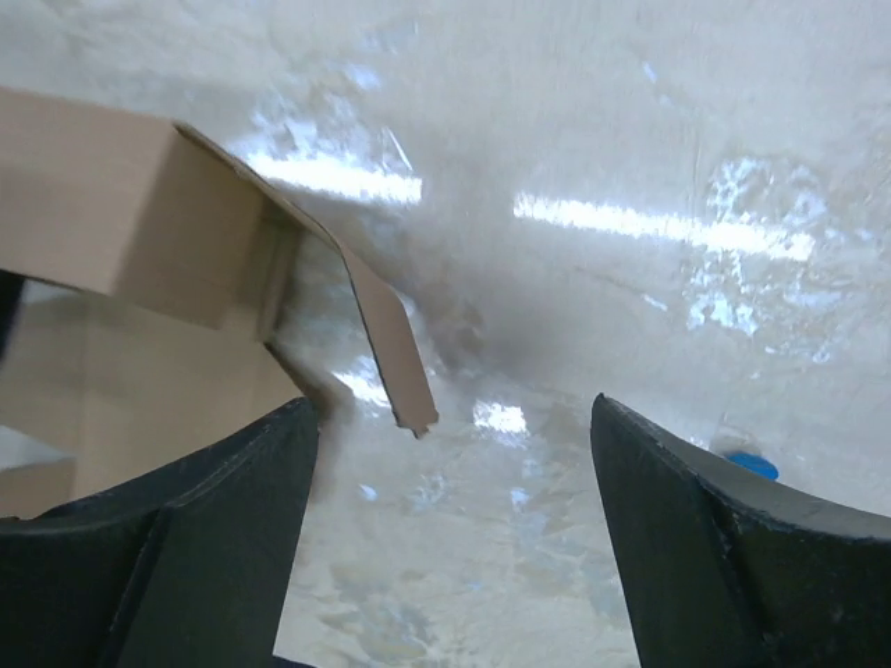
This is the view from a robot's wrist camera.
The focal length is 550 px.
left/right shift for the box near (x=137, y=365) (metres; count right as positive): -0.17
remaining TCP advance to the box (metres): 0.10
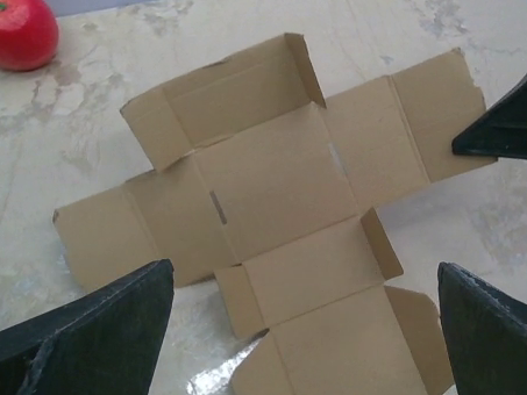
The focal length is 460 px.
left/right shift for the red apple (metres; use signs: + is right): -0.27
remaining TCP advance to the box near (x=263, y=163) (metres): 0.18
